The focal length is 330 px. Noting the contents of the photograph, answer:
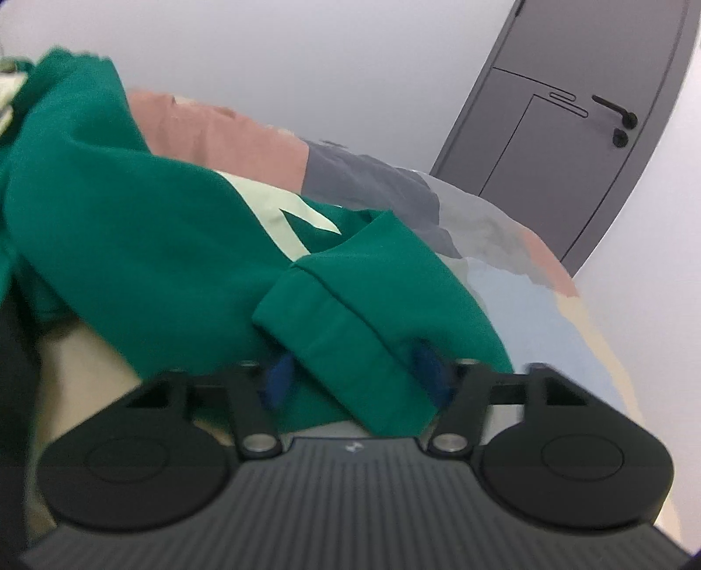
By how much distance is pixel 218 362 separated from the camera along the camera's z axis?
112 millimetres

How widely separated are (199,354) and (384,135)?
1236mm

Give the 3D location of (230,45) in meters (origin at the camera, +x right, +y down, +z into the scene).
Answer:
(-0.446, -0.803, 0.862)

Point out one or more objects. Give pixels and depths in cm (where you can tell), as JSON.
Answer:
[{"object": "sleeve cuff", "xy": [350, 351], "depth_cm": 12.4}, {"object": "grey door", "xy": [583, 122], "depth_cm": 62.2}, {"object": "bed", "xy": [539, 307]}]

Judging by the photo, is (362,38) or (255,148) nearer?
(255,148)

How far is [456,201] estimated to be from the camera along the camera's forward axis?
0.374m

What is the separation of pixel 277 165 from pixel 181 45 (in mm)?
1069

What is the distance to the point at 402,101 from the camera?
1.105 m

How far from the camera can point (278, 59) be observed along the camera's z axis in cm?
93.3

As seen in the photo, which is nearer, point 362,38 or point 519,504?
point 519,504

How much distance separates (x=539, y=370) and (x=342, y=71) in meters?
1.197

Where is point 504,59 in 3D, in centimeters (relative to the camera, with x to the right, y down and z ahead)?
(53.0, -78.5, 90.4)

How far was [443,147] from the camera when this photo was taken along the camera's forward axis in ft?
3.965

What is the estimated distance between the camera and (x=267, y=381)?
0.091 metres

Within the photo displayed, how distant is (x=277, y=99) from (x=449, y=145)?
673 mm

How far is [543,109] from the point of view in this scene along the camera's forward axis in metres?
0.753

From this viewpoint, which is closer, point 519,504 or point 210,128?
point 519,504

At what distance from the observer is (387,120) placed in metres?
1.152
